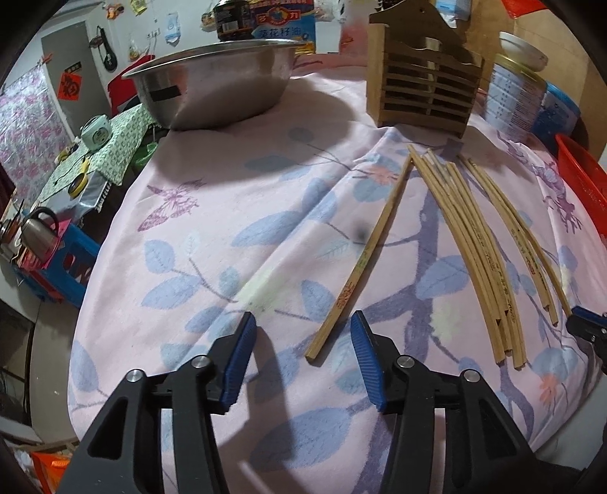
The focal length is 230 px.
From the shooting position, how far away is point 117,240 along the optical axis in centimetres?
16.2

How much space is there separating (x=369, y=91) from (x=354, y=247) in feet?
0.81

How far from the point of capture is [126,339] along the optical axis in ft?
0.38

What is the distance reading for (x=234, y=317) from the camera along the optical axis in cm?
13.0

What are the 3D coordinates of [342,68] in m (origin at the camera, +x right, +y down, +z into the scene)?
(0.092, -0.458, 0.422)

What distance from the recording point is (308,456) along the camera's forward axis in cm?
8.2

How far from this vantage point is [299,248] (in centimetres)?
15.5

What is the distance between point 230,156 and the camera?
221mm

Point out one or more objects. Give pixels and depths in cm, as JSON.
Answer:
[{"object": "steel bowl", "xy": [216, 79], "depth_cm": 18.4}, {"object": "slatted wooden holder", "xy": [424, 87], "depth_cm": 19.9}]

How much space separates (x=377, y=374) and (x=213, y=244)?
136 millimetres

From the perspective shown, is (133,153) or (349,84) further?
(133,153)

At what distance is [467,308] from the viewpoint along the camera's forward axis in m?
0.12

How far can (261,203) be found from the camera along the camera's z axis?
18.0cm

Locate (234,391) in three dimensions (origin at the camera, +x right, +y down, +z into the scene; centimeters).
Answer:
(-2.6, 4.8, 7.3)

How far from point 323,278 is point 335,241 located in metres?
0.03

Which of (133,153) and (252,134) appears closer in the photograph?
(252,134)

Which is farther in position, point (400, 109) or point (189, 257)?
point (400, 109)

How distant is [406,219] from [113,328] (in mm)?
234
